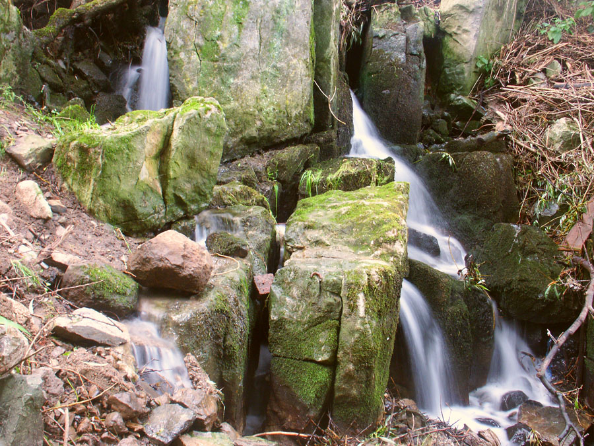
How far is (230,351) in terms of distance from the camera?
8.77 feet

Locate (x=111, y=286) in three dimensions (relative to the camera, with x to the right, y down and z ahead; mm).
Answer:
(-1044, 356, 2418)

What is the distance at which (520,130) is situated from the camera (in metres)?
6.36

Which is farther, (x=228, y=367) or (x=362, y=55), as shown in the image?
(x=362, y=55)

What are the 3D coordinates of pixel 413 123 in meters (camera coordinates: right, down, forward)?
(1.88, -1.60, 6.95)

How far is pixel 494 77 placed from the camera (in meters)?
7.52

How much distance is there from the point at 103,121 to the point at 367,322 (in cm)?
434

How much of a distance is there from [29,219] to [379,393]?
2493 mm

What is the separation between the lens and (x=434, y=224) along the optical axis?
18.4 ft

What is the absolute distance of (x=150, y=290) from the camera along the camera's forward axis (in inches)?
107

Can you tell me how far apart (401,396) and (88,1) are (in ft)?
20.0

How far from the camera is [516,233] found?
4.46 meters

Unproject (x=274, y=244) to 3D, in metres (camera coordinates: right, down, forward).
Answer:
(-0.20, 0.19, 3.84)

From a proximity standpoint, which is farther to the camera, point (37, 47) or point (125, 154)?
point (37, 47)

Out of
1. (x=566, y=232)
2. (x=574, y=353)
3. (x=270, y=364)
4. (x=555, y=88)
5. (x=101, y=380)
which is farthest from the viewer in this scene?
(x=555, y=88)

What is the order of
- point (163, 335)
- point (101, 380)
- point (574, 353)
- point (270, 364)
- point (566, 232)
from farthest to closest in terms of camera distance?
point (566, 232) > point (574, 353) > point (270, 364) > point (163, 335) > point (101, 380)

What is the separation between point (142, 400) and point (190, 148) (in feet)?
7.35

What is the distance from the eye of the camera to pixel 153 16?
618 centimetres

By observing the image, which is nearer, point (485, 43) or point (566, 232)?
point (566, 232)

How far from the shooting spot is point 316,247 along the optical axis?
3.12m

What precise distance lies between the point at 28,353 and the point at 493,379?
12.9 ft

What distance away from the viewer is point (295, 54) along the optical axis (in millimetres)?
5316

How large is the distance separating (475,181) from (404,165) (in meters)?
1.03
